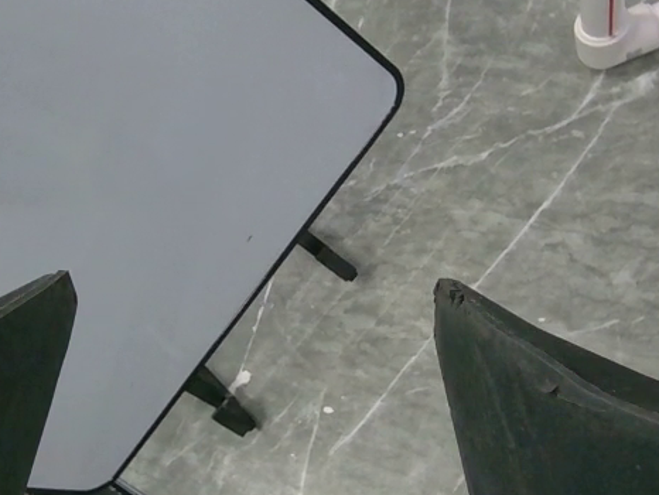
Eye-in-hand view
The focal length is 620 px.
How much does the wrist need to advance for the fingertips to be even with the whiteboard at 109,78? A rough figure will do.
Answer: 18 cm.
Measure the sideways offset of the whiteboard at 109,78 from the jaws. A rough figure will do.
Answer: Left 8 cm.
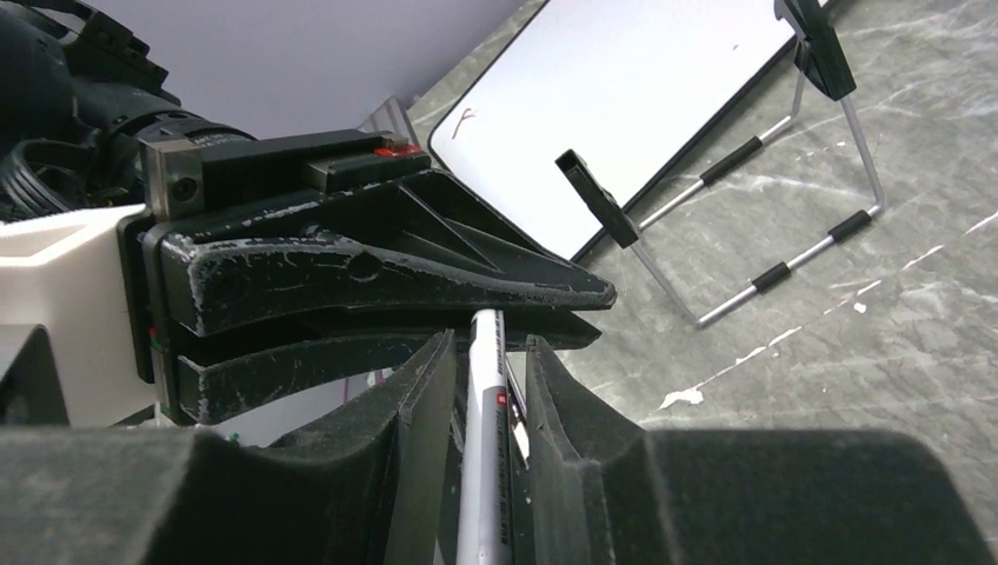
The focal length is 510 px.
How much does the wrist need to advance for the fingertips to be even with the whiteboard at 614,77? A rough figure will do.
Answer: 41 cm.
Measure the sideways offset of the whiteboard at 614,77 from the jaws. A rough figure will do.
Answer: Right 11 cm.
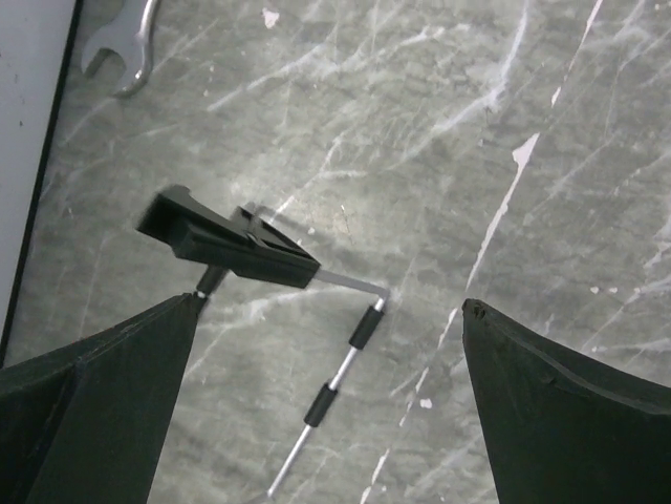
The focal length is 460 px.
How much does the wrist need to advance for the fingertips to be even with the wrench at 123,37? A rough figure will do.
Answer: 21 cm.
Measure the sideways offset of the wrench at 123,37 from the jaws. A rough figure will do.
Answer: Left 14 cm.
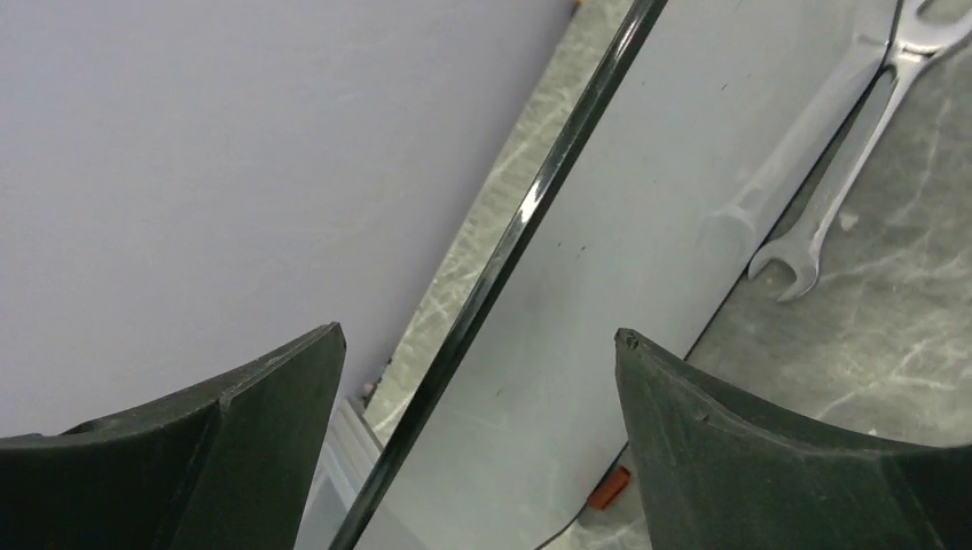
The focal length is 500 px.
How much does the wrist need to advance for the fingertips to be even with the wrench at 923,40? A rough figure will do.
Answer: 24 cm.
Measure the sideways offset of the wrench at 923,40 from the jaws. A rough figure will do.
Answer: Right 28 cm.
